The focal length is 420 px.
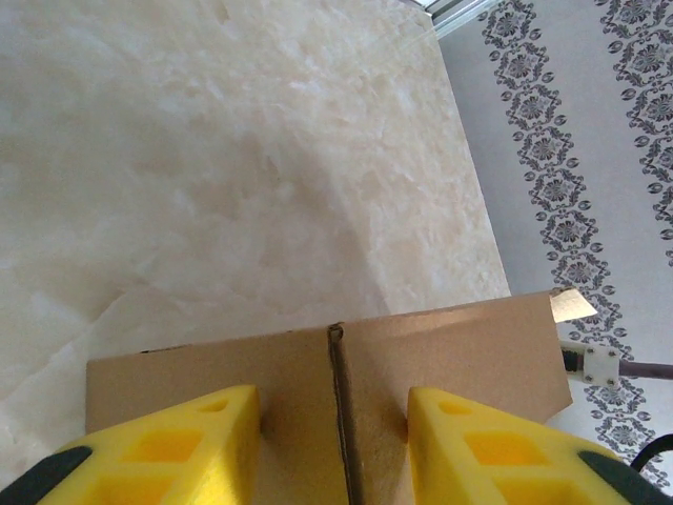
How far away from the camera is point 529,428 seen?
0.233 ft

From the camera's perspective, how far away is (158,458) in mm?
72

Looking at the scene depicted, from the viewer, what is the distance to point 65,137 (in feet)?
0.638

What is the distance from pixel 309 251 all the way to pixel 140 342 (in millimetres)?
133

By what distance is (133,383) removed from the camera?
0.491 ft

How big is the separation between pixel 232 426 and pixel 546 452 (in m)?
0.052

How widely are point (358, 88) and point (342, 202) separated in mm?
126

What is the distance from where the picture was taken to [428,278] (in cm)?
41.1

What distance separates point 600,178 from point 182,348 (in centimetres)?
58.4

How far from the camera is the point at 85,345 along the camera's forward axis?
7.22 inches

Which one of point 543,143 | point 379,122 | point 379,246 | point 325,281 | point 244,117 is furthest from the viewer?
point 543,143

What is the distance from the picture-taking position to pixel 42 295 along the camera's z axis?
0.575 feet

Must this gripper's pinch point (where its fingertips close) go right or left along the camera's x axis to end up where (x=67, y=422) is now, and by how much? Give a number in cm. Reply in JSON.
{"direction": "left", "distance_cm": 11.1}

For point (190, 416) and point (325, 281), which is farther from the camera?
point (325, 281)

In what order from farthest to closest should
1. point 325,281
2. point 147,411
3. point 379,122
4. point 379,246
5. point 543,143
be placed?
point 543,143, point 379,122, point 379,246, point 325,281, point 147,411

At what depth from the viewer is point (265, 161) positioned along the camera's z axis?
0.284m

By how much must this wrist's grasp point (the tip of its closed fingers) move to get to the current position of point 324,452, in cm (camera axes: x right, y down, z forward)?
(-0.2, 0.7, -0.8)

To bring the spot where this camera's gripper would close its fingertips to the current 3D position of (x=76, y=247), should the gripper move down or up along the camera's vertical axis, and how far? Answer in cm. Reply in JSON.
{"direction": "up", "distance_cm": 3.8}

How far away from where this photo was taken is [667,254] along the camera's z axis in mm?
506

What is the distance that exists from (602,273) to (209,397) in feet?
2.009

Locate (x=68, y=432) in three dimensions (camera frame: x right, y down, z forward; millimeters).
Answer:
(-110, 75, 172)

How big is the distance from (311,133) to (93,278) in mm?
197

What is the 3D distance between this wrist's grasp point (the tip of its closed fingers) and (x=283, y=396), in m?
0.012

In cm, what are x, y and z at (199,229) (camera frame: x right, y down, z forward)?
(-7.4, -1.5, 23.7)

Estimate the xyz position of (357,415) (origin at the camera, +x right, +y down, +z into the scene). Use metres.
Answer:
(0.006, 0.033, 0.085)

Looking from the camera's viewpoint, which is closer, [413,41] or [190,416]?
[190,416]

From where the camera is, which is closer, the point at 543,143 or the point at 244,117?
the point at 244,117
